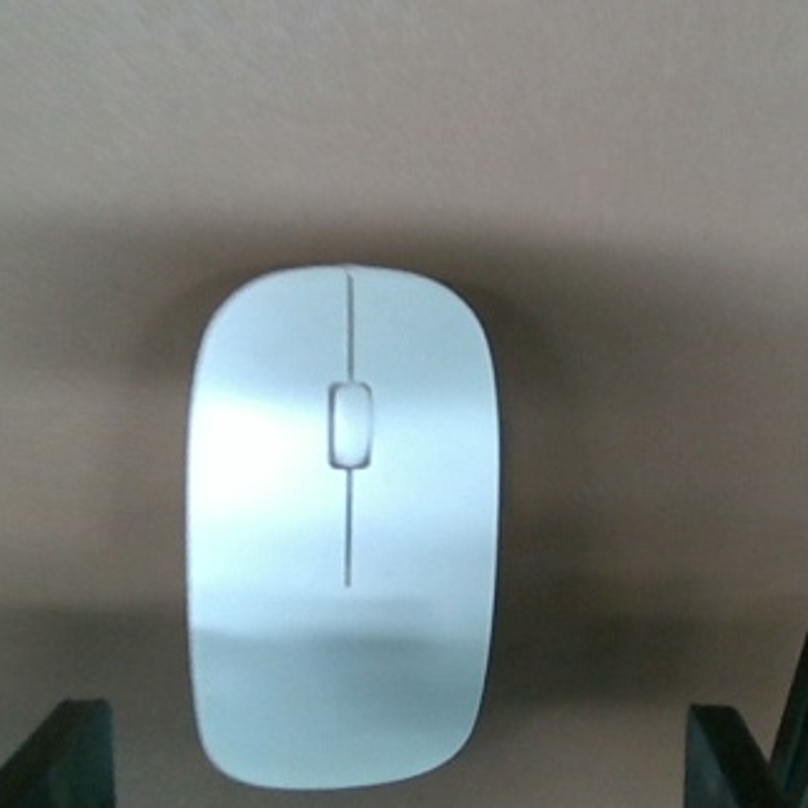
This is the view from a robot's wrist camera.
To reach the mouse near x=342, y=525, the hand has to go left.
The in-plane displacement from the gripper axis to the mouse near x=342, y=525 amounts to 1.1 cm to the left and 3.2 cm up.
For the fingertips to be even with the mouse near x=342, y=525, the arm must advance 1.1 cm.
